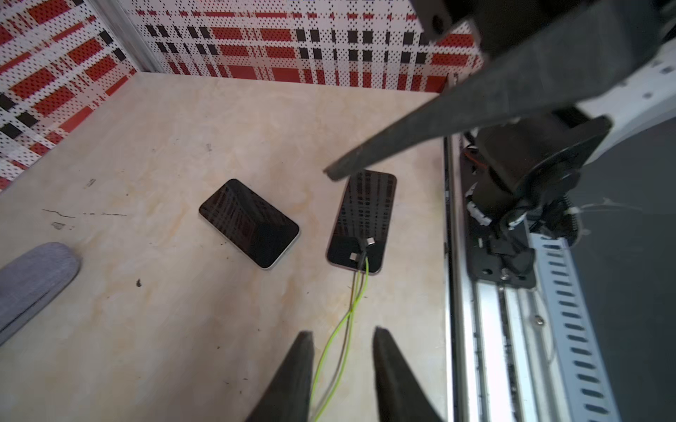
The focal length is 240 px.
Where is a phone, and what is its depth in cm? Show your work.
Location: (250, 222)
Edge pixels: (231, 242), (265, 201)
Size in pixels = sqrt((265 - 231)**2 + (242 - 201)**2) = 53 px
Actual size ~ 7.1 cm
Depth = focal length * actual size / size in pixels = 240 * 7.1 / 53 = 32.2 cm
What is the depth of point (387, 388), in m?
0.071
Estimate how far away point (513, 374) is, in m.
0.233
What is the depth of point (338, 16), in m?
0.456
